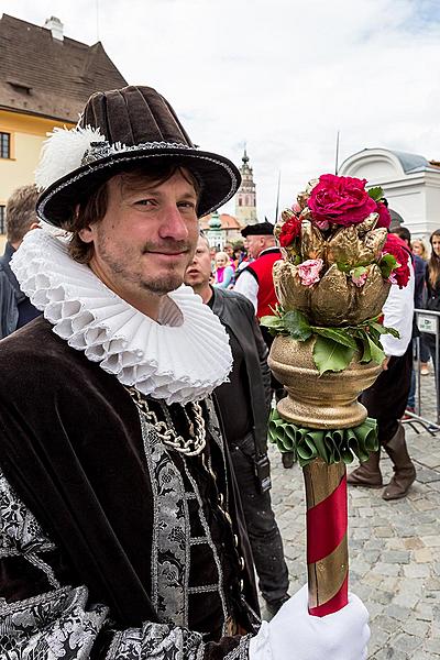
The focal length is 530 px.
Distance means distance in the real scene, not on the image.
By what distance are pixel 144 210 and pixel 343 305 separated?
2.35 ft

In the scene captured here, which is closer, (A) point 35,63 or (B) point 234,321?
(B) point 234,321

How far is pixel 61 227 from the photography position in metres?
1.58

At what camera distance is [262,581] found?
2900 millimetres

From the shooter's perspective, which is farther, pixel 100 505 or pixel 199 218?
pixel 199 218

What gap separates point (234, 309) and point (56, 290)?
173cm

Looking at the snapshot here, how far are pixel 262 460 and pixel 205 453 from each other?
1.43m

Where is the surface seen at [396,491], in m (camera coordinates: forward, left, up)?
(4.15, -1.38, -1.26)

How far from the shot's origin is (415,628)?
2.76 metres

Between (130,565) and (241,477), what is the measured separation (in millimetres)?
1669

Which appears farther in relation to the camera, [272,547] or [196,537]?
[272,547]

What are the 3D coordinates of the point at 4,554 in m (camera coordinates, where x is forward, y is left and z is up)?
(1.09, 0.44, -0.46)

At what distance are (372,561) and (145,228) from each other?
113 inches

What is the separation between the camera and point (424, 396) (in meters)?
6.84

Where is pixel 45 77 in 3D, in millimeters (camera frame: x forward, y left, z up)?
(25578, 8422, 12194)

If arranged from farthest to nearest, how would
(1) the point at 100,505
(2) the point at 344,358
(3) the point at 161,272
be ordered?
1. (3) the point at 161,272
2. (1) the point at 100,505
3. (2) the point at 344,358

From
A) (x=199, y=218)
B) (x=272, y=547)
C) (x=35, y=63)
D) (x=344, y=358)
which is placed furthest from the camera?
(x=35, y=63)

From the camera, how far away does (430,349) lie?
6.10 metres

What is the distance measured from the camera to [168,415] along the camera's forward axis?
1.45 m

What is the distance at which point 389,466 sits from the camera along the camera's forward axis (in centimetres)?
476

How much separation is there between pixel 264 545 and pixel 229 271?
6.79m

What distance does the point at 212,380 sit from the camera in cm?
159

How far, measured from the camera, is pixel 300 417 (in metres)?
0.94
